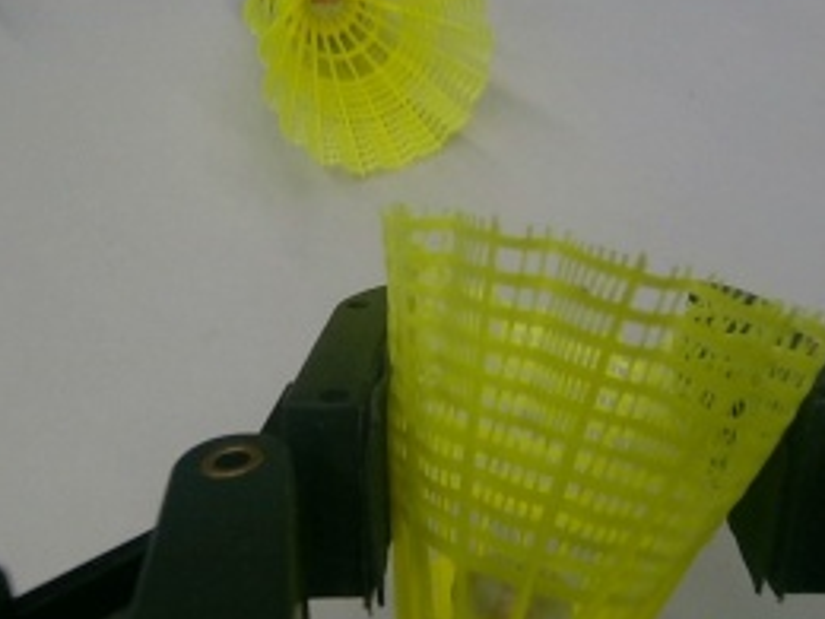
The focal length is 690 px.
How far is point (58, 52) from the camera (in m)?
0.244
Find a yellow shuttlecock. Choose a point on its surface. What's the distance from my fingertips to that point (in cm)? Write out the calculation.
Where the fingertips would meet: at (542, 332), depth ≈ 11.2 cm
Yellow shuttlecock: at (363, 1), depth ≈ 22.2 cm
Ahead = object depth - fingertip depth = 22.2 - 11.2 = 11.0 cm
Right of the fingertips ≈ -4.9 cm
Down from the fingertips ≈ -10.0 cm
Straight-line distance = sqrt(ahead^2 + right^2 + down^2) = sqrt(11.0^2 + (-4.9)^2 + (-10.0)^2) = 15.7 cm
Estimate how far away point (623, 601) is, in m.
0.079
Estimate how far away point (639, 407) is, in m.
0.075
